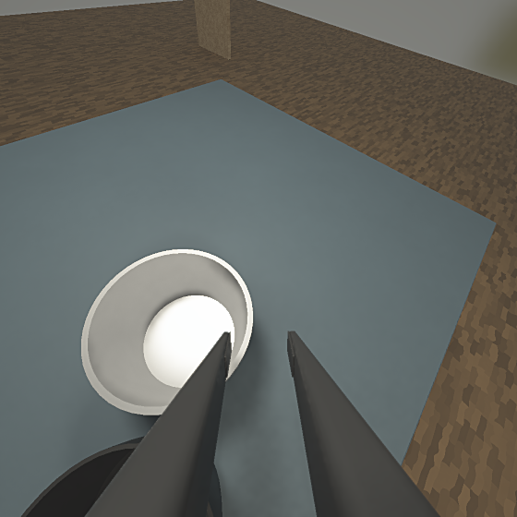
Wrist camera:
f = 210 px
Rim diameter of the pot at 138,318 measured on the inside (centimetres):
11.5
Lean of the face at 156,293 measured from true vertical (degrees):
13
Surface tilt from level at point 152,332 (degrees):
0
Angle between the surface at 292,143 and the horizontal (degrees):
0
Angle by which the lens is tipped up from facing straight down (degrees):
32
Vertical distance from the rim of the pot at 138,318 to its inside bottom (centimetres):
7.2
